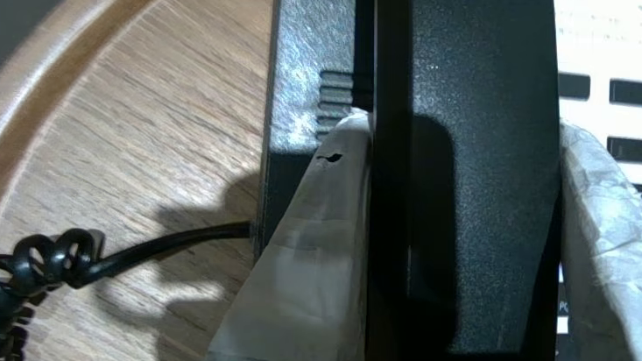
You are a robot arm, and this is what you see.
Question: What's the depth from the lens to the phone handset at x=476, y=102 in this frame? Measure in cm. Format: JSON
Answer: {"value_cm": 9.5}

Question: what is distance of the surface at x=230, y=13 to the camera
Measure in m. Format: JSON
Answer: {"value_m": 0.208}

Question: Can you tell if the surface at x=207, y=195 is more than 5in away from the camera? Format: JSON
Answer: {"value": true}

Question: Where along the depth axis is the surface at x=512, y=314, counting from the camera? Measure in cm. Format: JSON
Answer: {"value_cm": 8.8}

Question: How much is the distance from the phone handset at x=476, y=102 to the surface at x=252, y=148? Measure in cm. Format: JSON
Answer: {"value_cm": 12.0}

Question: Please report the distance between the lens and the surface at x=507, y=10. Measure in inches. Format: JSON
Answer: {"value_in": 3.8}

